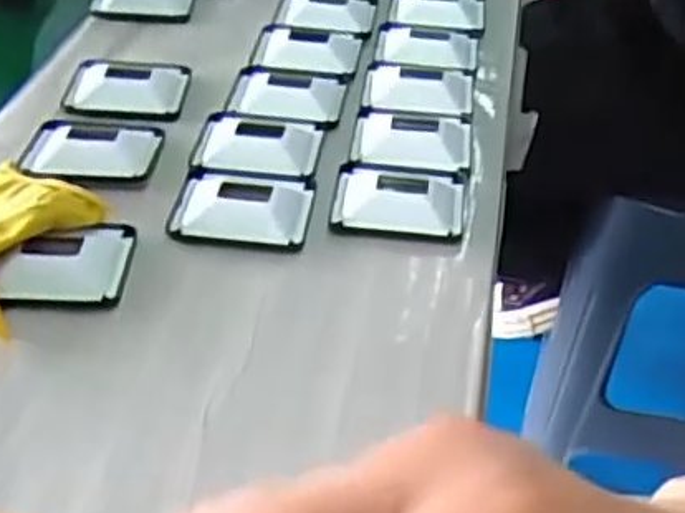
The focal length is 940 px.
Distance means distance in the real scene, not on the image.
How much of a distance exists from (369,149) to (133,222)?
162 mm

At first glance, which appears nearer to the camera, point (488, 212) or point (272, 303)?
point (272, 303)

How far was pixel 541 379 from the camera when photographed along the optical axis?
1.235 m

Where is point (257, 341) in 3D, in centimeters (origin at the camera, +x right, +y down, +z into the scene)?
(-4.4, 4.4, 49.1)

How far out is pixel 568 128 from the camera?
4.087ft

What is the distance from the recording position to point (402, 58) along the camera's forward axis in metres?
0.718

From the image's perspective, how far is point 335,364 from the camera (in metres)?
0.496

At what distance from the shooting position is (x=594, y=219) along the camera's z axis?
135.4cm

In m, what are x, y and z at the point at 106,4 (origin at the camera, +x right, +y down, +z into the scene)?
(-0.185, -0.199, 0.758)

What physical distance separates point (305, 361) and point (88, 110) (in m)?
0.254

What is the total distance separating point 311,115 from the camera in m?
0.644

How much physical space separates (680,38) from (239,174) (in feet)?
3.014

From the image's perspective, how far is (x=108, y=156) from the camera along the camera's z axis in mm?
571

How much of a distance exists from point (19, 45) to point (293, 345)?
442 mm

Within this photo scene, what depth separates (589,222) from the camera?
53.75 inches

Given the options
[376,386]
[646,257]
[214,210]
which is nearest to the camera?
[376,386]

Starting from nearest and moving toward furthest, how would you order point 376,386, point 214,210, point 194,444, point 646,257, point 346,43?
point 194,444 < point 376,386 < point 214,210 < point 346,43 < point 646,257

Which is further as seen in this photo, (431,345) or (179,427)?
(431,345)

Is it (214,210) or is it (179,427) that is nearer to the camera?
(179,427)

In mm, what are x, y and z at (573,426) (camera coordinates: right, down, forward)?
(308, 226, 1239)

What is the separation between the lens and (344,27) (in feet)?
2.459

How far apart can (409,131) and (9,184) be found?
0.245 meters

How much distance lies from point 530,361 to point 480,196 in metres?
0.818
